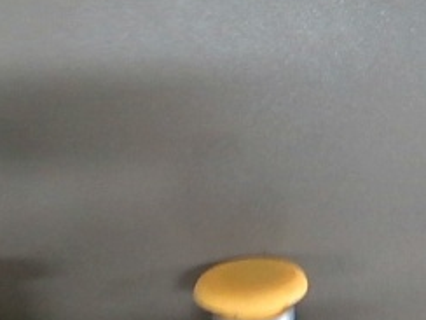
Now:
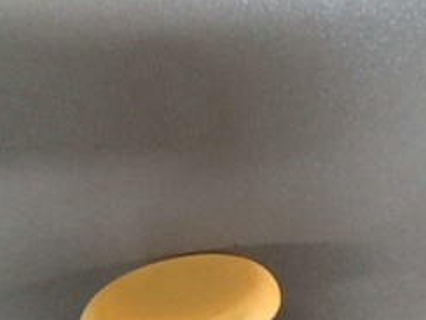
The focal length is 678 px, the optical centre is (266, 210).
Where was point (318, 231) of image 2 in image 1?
[316, 243]
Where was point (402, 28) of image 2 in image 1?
[367, 127]
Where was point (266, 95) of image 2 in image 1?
[288, 163]
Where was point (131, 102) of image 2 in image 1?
[211, 165]
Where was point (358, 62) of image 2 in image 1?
[342, 145]
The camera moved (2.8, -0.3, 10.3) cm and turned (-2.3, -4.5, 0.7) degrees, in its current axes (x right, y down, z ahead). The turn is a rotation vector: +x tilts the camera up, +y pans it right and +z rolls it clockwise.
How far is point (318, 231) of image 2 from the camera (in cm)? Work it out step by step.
In image 1: (316, 243)
Lens distortion: small
Corrected for the turn = (316, 243) rotated by (2.3, 4.5, -0.7) degrees = (370, 215)
Disparity in x = 370 - 318 = 52 px
Pixels from centre = 370 - 266 = 104 px
Depth = (focal length × move right - pixels from centre × move ahead) / disparity = (678 × 2.8 - 104 × 10.3) / 52 = (1898.4 - 1071.2) / 52 = 827.2 / 52 = 15.9 cm
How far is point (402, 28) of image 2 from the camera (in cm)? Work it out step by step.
In image 1: (367, 127)
Lens distortion: small
Corrected for the turn = (367, 127) rotated by (2.3, 4.5, -0.7) degrees = (422, 96)
Disparity in y = 96 - 28 = 68 px
Pixels from centre = 96 - 210 = -114 px
Depth = (focal length × move down - pixels from centre × move ahead) / disparity = (678 × (-0.3) - (-114) × 10.3) / 68 = (-203.4 - (-1174.2)) / 68 = 970.8 / 68 = 14.3 cm
